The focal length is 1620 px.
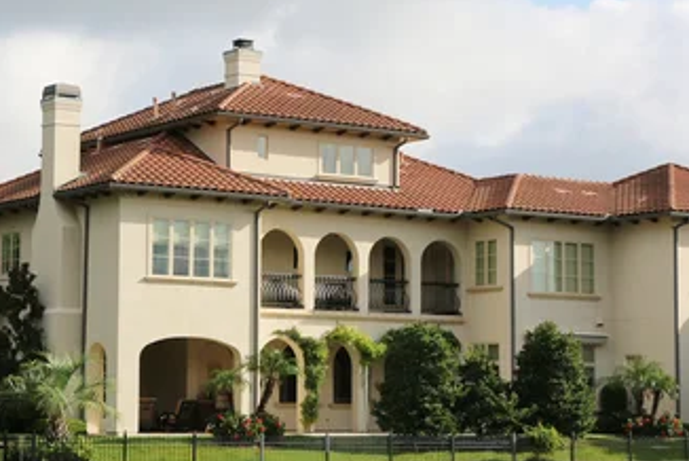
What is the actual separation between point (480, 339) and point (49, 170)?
1430 centimetres

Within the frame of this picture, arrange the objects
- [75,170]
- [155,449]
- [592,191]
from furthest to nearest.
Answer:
[592,191]
[75,170]
[155,449]

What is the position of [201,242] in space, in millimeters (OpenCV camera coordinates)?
(-3771, 307, 42789)

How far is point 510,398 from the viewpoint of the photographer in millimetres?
42349

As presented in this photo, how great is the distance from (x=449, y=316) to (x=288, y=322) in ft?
19.8

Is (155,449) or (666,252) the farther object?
(666,252)

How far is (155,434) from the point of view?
4155cm

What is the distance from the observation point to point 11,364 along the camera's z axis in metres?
42.4

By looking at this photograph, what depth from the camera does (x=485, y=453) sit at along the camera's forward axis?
39663 mm

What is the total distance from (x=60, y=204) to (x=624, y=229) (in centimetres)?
1783

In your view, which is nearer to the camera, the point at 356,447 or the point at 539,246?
the point at 356,447

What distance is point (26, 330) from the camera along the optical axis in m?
42.2

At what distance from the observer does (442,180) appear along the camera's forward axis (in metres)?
51.4

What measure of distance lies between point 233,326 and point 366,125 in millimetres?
8094

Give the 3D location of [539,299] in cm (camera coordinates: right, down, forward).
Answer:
(585, 206, 4874)

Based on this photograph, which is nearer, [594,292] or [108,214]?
[108,214]

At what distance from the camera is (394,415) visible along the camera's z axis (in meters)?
41.1

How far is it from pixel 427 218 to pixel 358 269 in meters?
3.00

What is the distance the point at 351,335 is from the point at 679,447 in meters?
9.37

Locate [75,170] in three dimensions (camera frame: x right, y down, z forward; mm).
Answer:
(-7246, -1619, 43429)

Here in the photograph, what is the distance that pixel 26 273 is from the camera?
142 ft

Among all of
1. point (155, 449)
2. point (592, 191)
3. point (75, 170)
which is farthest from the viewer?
point (592, 191)

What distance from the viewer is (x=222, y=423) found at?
3995 cm
